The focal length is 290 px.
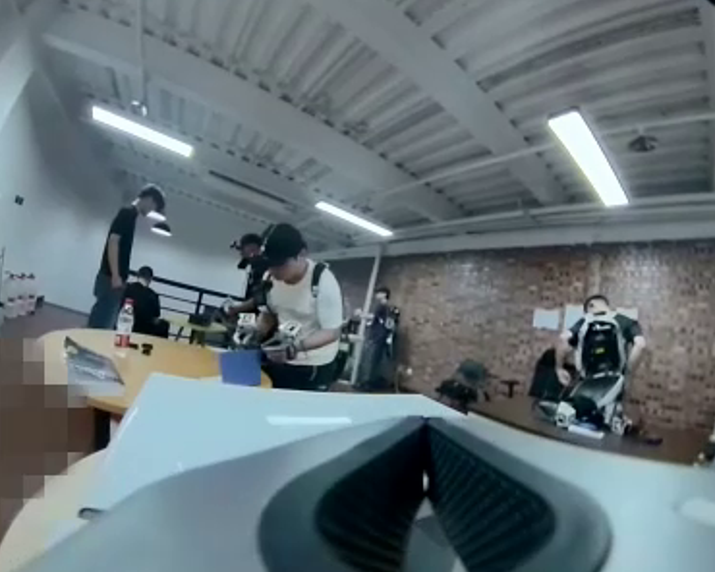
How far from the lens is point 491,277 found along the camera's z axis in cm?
341.7

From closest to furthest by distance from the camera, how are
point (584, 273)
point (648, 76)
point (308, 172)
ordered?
point (648, 76), point (584, 273), point (308, 172)

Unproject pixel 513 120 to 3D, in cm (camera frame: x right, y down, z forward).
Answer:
(123.1, -137.7, 196.4)

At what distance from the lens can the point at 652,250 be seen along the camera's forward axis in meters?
1.903

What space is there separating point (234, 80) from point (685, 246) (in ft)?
14.520

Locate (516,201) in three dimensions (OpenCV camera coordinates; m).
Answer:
(1.993, -1.081, 3.243)

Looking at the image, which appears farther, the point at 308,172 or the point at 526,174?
the point at 308,172

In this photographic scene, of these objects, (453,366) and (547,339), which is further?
(453,366)

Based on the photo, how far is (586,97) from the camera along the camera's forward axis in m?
1.433

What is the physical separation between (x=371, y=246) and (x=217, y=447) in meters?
5.246

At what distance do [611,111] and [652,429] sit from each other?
85.39 inches

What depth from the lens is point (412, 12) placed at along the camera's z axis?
4.408 ft

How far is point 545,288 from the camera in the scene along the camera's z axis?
9.140 feet

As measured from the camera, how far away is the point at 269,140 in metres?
3.334

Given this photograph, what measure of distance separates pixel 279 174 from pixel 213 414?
456.6 centimetres

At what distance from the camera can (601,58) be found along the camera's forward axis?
3.614 feet

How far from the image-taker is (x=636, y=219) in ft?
6.672

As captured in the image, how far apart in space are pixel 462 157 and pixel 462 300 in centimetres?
186.5

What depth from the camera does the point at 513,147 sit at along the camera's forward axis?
201.0 cm

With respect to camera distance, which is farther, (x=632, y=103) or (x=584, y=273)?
(x=584, y=273)

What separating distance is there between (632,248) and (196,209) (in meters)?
6.140

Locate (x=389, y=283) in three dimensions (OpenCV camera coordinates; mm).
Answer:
(550, -51, 5074)

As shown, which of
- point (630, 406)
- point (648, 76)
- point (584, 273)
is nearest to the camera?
point (648, 76)
